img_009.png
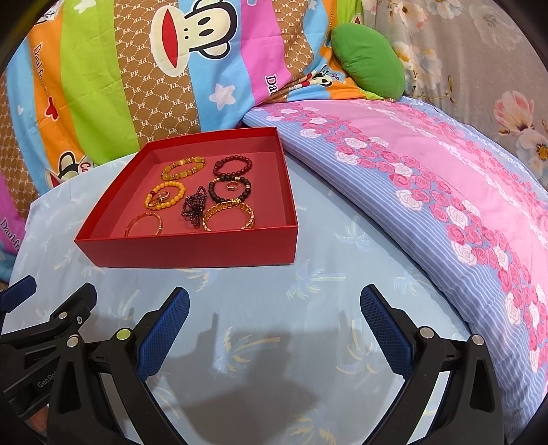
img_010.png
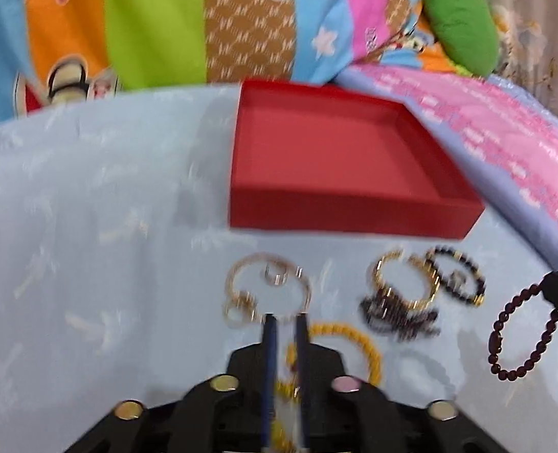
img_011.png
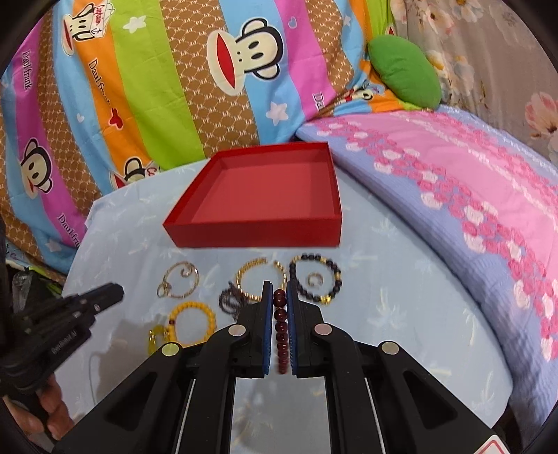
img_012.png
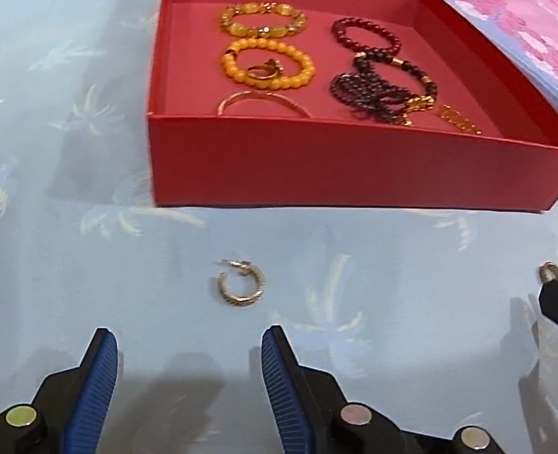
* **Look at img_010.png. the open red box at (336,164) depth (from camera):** 35 cm.
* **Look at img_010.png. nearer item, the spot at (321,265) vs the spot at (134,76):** The spot at (321,265).
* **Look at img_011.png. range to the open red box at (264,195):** 37 cm.
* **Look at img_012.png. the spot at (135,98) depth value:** 22 cm.
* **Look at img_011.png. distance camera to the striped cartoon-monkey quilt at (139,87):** 34 cm.
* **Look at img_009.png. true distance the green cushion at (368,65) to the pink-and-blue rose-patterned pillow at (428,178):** 55 cm.
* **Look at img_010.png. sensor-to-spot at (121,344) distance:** 18 cm.
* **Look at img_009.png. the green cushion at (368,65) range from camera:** 50 cm.
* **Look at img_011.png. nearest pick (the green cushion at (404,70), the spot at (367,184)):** The spot at (367,184).
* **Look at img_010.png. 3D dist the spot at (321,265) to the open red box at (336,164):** 15 cm.
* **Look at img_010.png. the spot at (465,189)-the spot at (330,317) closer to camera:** The spot at (330,317).
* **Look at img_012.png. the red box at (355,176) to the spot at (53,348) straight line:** 14 cm.
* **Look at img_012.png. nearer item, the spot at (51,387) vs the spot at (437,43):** The spot at (51,387).
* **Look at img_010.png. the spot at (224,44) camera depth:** 40 cm.
